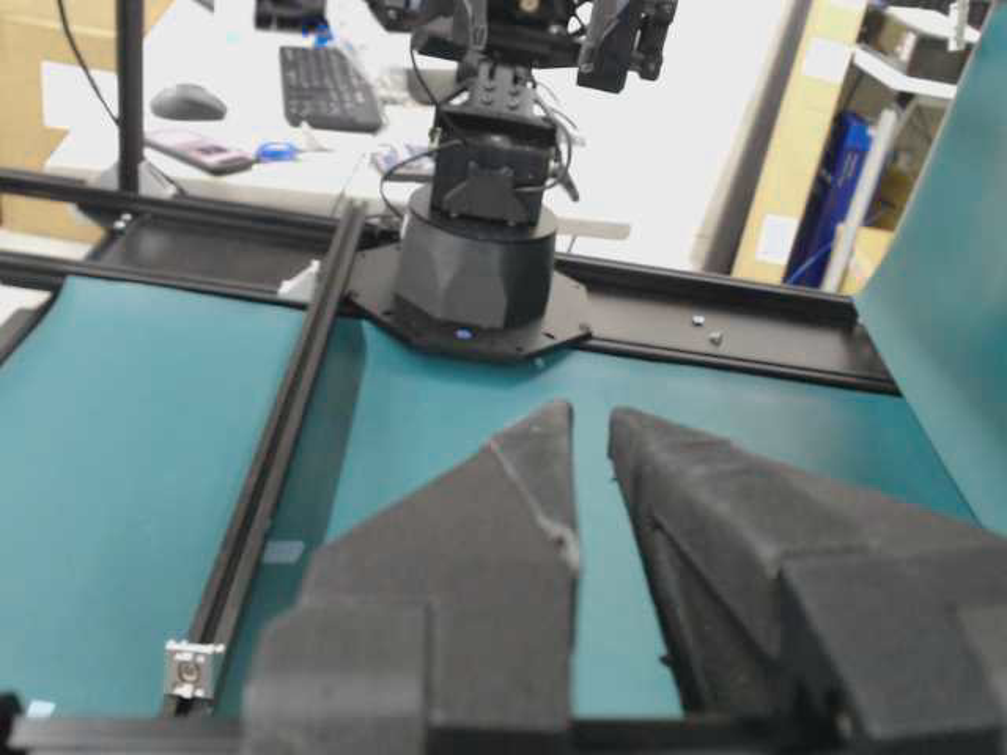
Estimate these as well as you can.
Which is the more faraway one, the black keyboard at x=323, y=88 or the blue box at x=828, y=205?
blue box
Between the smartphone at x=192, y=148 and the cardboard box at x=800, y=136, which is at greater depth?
cardboard box
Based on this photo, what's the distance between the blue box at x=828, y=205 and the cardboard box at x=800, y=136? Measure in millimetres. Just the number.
324
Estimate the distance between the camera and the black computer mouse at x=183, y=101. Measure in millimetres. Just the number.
1254
